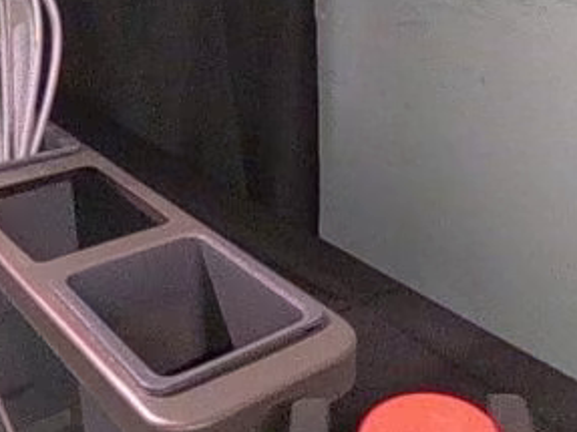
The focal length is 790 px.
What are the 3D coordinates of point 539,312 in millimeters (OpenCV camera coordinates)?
(271, 103, 846)

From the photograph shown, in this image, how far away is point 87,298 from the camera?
0.786 feet

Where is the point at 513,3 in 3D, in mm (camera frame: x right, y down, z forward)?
(220, -208, 744)

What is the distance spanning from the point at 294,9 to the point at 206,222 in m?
0.400

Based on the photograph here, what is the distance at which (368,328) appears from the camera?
1.622ft

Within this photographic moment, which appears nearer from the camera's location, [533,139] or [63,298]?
[63,298]

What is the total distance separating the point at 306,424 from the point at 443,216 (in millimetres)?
783

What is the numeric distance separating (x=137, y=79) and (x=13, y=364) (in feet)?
2.257

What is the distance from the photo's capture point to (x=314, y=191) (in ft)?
3.479

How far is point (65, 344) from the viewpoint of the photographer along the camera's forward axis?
8.44 inches

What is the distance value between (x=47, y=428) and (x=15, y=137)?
0.152 meters

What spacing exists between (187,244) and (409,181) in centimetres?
70.6

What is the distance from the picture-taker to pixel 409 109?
90.0 cm

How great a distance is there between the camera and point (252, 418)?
0.625 feet

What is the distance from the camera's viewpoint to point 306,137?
1.017m

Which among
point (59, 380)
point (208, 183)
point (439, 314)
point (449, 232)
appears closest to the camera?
point (59, 380)

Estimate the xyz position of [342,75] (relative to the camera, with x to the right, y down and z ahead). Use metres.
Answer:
(0.068, -0.175, 0.971)

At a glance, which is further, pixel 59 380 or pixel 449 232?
pixel 449 232

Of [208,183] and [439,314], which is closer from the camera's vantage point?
[439,314]

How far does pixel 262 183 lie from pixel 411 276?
229mm

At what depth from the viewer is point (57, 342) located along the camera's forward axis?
219 mm

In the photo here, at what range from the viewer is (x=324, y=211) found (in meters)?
1.084

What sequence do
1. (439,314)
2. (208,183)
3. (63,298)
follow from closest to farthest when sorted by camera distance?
(63,298), (439,314), (208,183)
